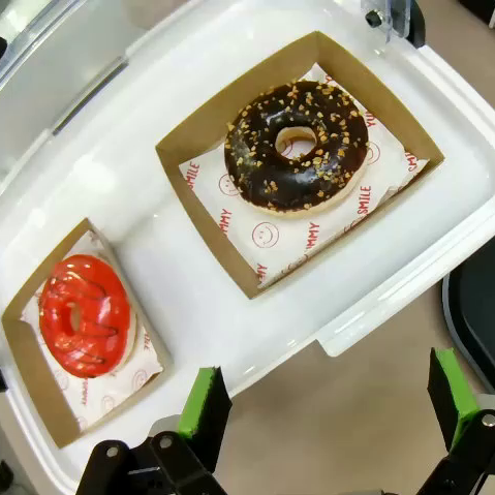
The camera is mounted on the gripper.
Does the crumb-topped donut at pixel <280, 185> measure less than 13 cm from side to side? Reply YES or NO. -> YES
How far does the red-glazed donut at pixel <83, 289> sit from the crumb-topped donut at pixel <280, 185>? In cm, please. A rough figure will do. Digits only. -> 16
